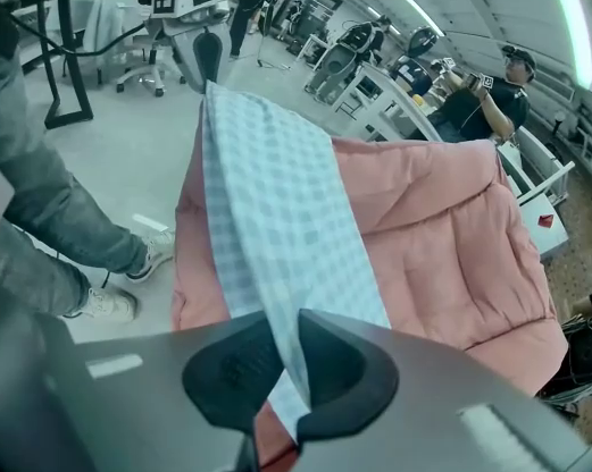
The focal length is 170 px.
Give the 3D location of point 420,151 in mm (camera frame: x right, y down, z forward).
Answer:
(269, -178, 295)

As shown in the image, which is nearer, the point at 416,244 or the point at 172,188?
the point at 416,244

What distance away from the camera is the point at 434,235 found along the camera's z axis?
35.6 cm

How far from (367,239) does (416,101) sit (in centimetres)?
96.7

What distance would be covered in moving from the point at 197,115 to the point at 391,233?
4.107 ft

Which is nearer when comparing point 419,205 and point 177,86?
point 419,205

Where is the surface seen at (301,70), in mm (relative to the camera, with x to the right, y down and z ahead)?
(110, -3166, 2471)

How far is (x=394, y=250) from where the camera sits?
385mm

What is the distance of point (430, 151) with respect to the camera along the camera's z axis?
29.2 centimetres

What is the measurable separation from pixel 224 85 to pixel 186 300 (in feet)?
5.797

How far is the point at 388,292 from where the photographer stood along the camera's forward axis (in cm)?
37.5

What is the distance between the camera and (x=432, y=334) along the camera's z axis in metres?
0.304

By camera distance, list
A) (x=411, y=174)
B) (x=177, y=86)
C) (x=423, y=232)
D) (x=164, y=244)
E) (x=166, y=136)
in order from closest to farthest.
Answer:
(x=411, y=174)
(x=423, y=232)
(x=164, y=244)
(x=166, y=136)
(x=177, y=86)

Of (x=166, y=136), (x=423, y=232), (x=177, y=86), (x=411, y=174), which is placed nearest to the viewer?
(x=411, y=174)

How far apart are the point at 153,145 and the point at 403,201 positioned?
1.078 meters

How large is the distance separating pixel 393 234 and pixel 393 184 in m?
0.138

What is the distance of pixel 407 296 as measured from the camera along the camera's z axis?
1.205 ft

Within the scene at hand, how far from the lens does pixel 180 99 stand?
838mm

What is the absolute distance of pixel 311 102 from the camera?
1.878 m

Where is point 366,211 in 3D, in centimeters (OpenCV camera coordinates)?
(13.7, -4.6, 31.8)

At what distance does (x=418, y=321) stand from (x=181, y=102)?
1603mm

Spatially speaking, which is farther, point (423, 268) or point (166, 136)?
point (166, 136)

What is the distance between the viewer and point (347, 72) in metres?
1.642
